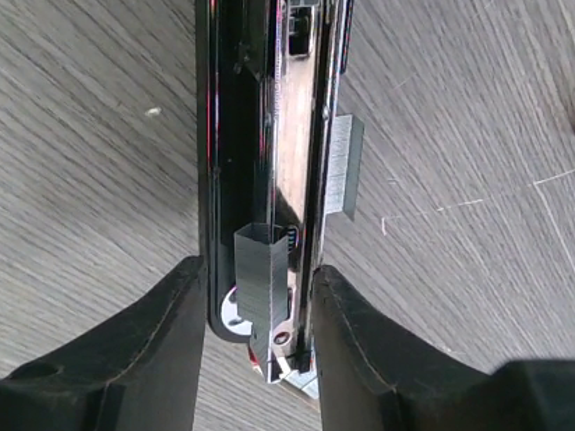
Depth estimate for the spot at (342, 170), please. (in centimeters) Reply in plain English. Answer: About 17.8cm.
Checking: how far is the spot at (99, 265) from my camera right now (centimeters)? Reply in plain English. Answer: Close to 16.2cm.
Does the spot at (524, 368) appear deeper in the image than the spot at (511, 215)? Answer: no
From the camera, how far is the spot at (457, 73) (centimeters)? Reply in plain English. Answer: 17.4cm.
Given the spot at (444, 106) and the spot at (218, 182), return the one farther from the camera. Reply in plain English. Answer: The spot at (444, 106).
